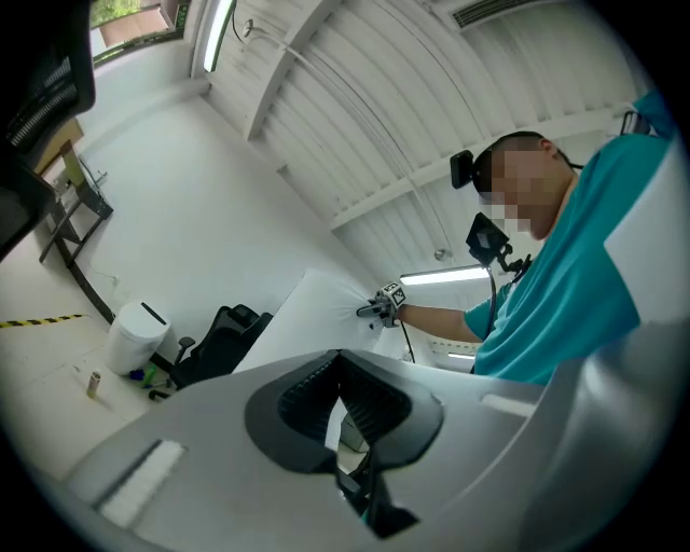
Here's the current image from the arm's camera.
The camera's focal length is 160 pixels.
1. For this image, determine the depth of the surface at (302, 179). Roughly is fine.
207 centimetres
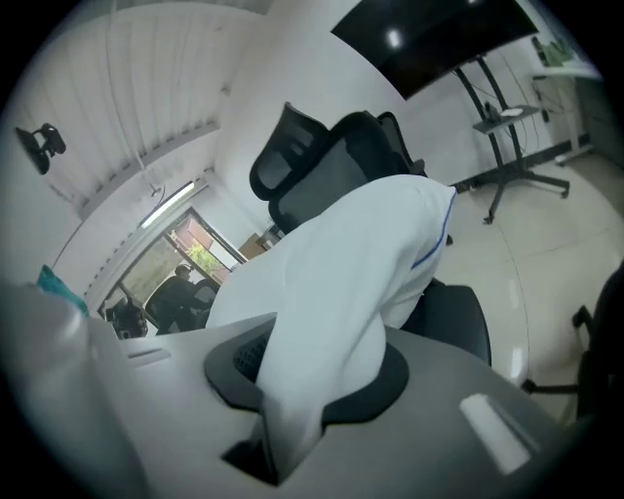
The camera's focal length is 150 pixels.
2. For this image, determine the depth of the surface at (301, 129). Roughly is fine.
29 centimetres
